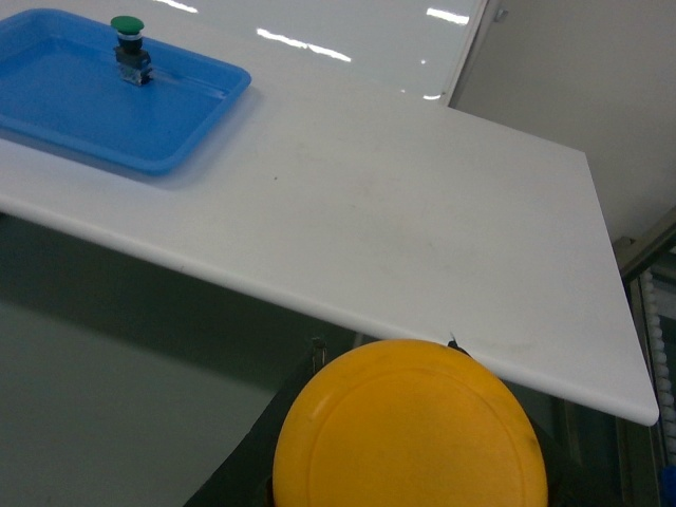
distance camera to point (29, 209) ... 405mm
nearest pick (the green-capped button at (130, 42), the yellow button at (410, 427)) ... The yellow button
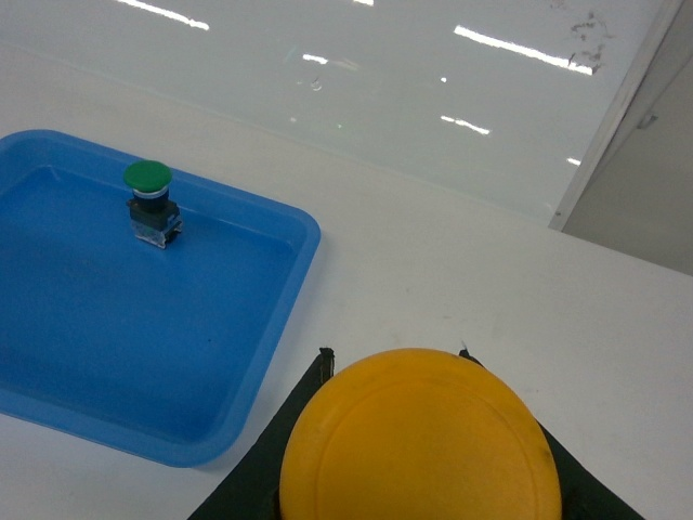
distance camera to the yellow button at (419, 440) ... 64mm
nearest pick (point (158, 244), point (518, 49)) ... Point (158, 244)
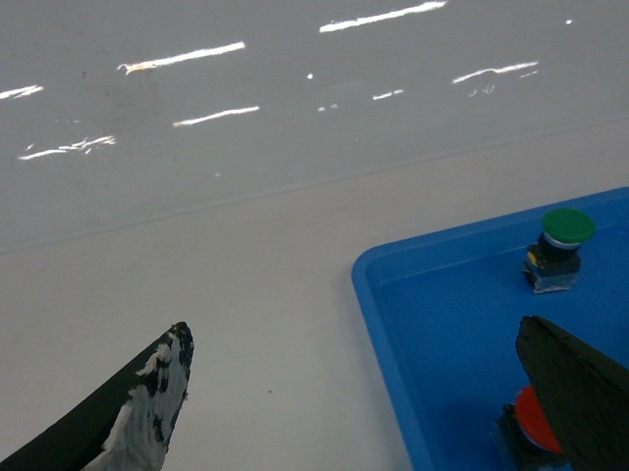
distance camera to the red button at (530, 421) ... 217mm
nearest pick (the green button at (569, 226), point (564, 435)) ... Point (564, 435)
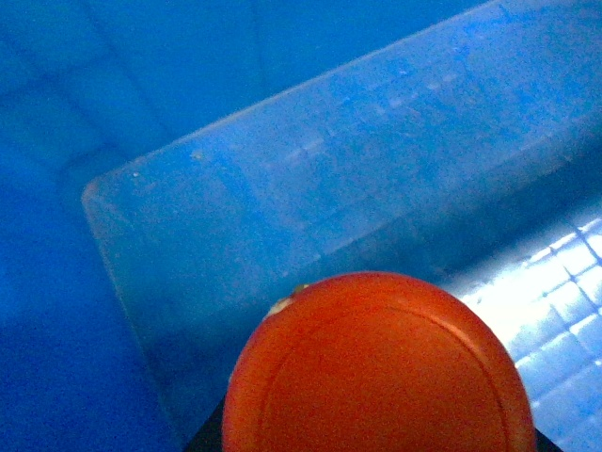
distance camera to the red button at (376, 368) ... 63mm
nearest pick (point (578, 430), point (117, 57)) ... Point (117, 57)
